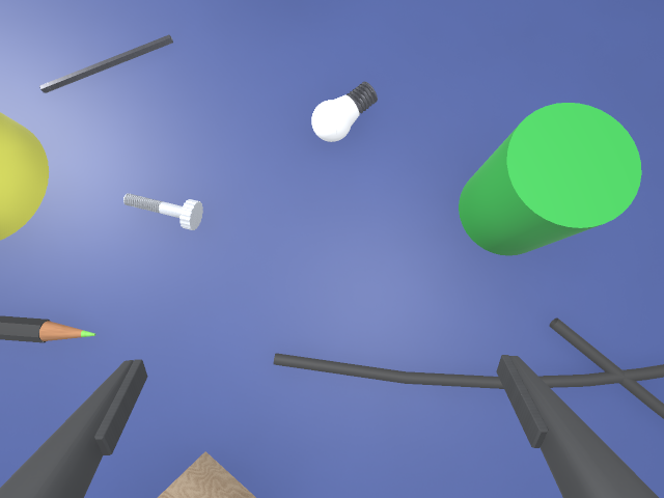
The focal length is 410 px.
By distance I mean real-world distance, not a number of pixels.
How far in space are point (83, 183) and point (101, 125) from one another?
3.2 centimetres

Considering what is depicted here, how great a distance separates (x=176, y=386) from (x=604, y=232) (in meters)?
0.216

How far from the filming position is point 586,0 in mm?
219

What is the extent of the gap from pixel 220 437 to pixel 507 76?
0.746ft

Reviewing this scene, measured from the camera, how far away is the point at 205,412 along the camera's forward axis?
0.615ft

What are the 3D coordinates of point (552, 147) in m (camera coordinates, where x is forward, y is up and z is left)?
(0.143, 0.035, -0.077)

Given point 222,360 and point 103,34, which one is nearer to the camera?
point 222,360

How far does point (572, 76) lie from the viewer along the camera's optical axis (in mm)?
212

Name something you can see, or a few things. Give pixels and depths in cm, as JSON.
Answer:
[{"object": "cylinder", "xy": [551, 180], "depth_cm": 14.1}, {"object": "bulb", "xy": [341, 112], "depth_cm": 19.2}, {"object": "bolt", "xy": [186, 213], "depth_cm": 18.9}]

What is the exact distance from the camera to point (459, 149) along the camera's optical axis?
206 millimetres

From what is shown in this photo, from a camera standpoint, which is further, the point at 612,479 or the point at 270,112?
the point at 270,112

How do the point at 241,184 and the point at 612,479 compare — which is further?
the point at 241,184

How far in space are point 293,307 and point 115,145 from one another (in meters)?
0.125

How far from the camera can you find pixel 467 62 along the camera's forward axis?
21.5cm

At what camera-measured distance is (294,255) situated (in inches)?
7.84

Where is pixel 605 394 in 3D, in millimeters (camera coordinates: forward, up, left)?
(185, -66, -124)

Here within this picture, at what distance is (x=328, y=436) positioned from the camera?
184mm

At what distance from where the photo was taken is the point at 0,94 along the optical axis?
0.715ft
